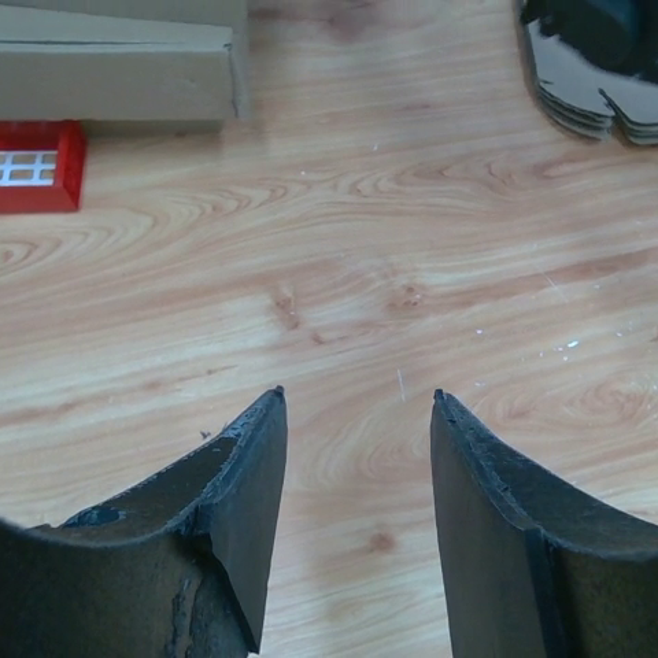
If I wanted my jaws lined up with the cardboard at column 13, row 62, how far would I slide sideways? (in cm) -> left 20.3
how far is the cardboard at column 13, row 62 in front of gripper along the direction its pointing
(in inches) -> 10.0
